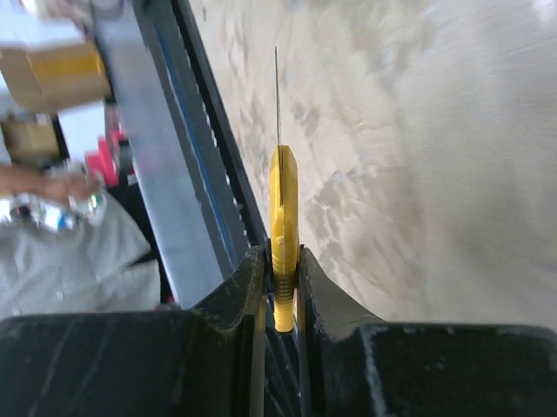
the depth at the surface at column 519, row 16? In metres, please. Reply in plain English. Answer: The distance between the lens and the surface at column 519, row 16 is 0.109 m.
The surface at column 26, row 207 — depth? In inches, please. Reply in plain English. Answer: The surface at column 26, row 207 is at a depth of 30.0 in.
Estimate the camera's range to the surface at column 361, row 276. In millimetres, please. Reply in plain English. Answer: The surface at column 361, row 276 lies at roughly 214 mm from the camera.
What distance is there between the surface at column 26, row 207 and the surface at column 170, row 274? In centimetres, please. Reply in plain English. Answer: distance from the surface at column 26, row 207 to the surface at column 170, row 274 is roughly 35.5 cm
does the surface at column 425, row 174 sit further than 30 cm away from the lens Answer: Nope.
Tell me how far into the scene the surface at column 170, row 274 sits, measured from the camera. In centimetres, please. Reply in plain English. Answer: Along the camera's viewing axis, the surface at column 170, row 274 is 78.6 cm out.
